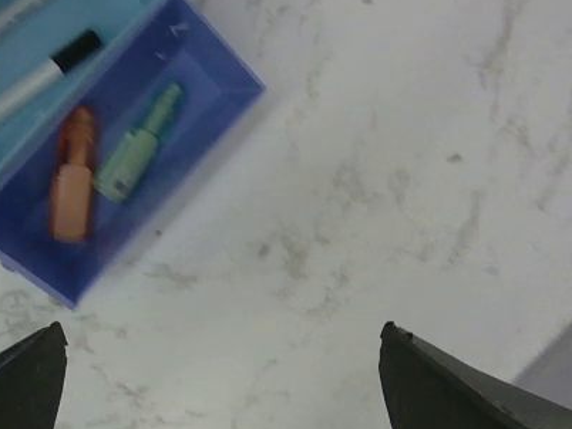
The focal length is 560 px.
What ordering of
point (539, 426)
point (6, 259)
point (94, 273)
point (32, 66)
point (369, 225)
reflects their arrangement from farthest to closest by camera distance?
point (369, 225)
point (32, 66)
point (94, 273)
point (6, 259)
point (539, 426)

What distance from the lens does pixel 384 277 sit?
1.516 feet

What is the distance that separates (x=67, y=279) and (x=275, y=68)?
0.20 m

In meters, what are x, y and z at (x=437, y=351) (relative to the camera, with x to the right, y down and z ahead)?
(0.033, 0.031, 0.125)

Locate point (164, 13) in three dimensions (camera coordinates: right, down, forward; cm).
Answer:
(-7.1, -11.6, 32.7)

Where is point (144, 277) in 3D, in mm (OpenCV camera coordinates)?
(-100, 45, 383)

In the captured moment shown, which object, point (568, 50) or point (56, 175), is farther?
point (568, 50)

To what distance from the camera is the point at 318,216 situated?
42.9cm

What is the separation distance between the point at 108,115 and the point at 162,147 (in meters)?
0.04

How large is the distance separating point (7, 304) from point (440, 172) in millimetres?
342

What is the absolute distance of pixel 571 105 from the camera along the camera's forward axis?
1.664 ft

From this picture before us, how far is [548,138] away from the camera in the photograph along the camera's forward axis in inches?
19.84

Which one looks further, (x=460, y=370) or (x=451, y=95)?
(x=451, y=95)

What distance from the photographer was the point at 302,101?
410mm

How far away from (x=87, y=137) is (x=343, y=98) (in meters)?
0.19

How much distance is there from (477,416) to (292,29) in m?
0.35

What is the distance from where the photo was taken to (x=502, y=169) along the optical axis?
0.49 metres

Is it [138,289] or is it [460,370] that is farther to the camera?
[138,289]

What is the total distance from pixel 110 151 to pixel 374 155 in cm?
20.0

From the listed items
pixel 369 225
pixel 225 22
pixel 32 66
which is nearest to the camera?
pixel 32 66

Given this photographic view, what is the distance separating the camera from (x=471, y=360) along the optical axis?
0.52 metres

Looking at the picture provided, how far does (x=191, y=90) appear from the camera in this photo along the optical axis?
14.63 inches

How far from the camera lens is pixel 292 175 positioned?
0.41 metres
